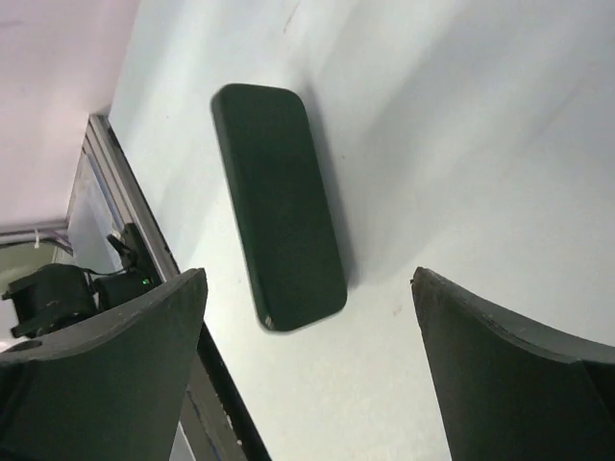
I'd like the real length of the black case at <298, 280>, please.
Roughly 16.5 cm
